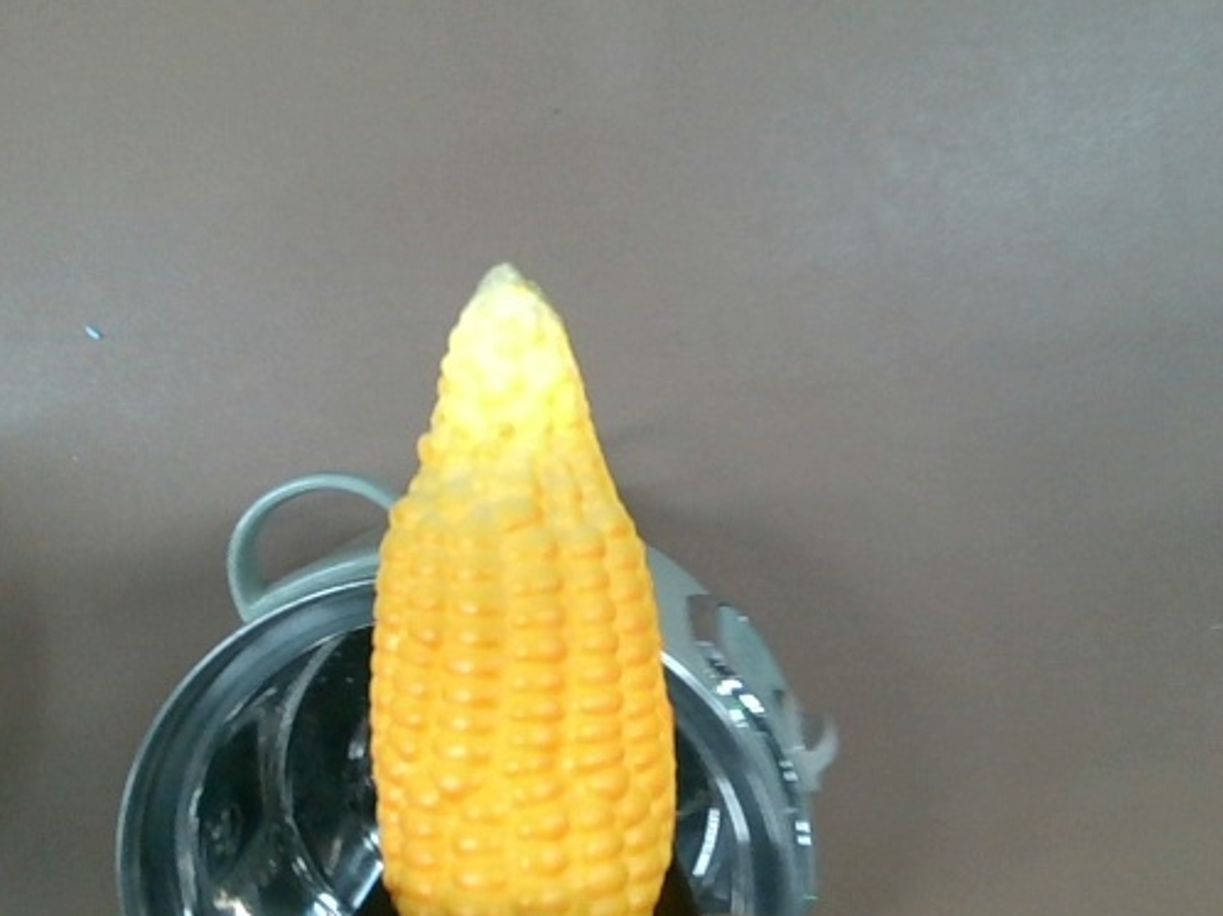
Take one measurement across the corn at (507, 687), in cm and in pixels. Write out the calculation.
Physical span ≈ 4.3 cm
Edge pixels: (372, 694), (662, 680)
Span in pixels = sqrt((662 - 372)^2 + (694 - 680)^2) = 290 px
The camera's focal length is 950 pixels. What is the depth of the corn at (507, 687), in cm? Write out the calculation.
Depth = focal length * physical span / span in pixels = 950 * 4.3 / 290 = 14.1 cm
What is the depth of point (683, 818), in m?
0.316
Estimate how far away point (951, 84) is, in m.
0.378
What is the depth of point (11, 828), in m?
0.473
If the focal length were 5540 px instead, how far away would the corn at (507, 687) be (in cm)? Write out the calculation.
Depth = focal length * physical span / span in pixels = 5540 * 4.3 / 290 = 82.1 cm
